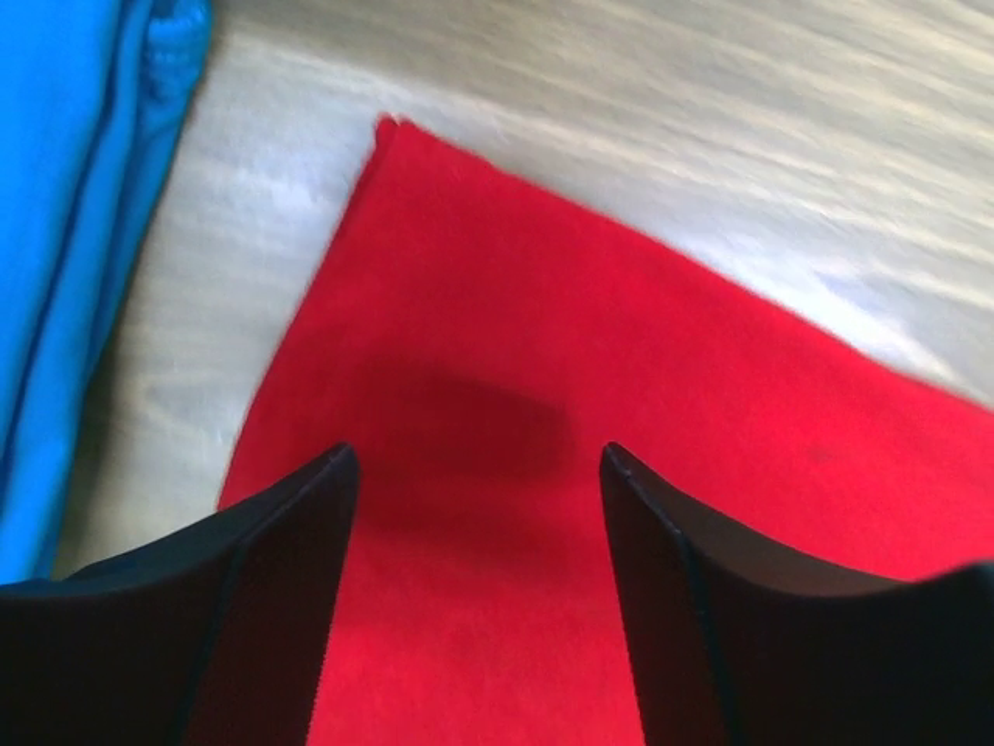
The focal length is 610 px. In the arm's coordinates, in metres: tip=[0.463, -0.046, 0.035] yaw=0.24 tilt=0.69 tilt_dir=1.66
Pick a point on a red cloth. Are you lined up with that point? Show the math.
Red cloth: at (485, 333)
Spot straight below the gripper: (471, 439)
Error right in the image ≈ 0.004 m
Error up in the image ≈ 0.029 m
Image right, in the arm's axes = (cos(yaw), sin(yaw)) = (cos(0.24), sin(0.24)) = (0.971, 0.238)
Image up, in the arm's axes = (-sin(yaw), cos(yaw)) = (-0.238, 0.971)
Move = error right · image right + error up · image up = 0.004 · (0.971, 0.238) + 0.029 · (-0.238, 0.971) = (-0.003, 0.029) m
Goal = tip + move = (0.463, -0.046) + (-0.003, 0.029) = (0.460, -0.017) m
Length of the move = √((-0.003)² + 0.029²) = 0.029 m
Lined up (within 0.02 m)? 0.029 ≥ 0.02, so no
